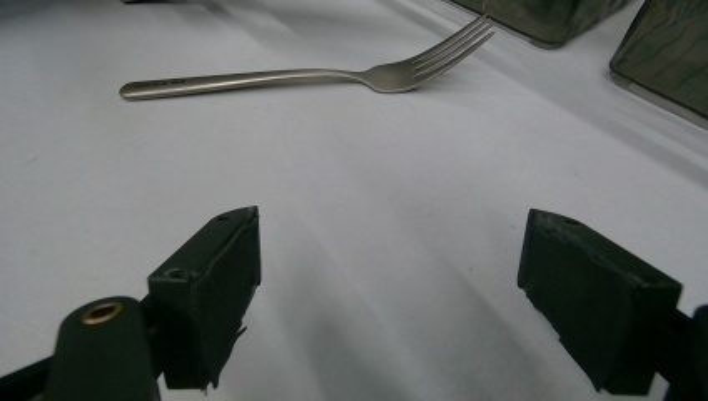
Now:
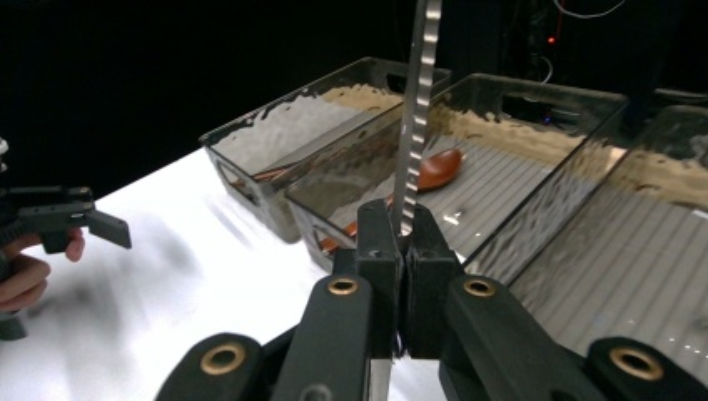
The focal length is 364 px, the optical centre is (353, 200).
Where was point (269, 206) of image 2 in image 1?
out of view
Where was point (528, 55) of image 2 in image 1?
out of view
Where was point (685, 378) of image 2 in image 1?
on the gripper
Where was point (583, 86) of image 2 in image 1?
out of view
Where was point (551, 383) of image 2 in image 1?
on the gripper
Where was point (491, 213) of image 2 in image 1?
out of view
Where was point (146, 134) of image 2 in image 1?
out of view
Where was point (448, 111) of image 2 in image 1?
out of view
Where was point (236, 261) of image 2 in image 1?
out of view
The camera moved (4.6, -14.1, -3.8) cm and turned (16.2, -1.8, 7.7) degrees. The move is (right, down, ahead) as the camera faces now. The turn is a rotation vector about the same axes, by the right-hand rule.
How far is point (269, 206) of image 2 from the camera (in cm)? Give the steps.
Same point in image 1: out of view, so can't triangulate
Depth ≈ 32.6 cm
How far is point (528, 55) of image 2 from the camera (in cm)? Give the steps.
Same point in image 1: out of view, so can't triangulate
Depth ≈ 151.2 cm
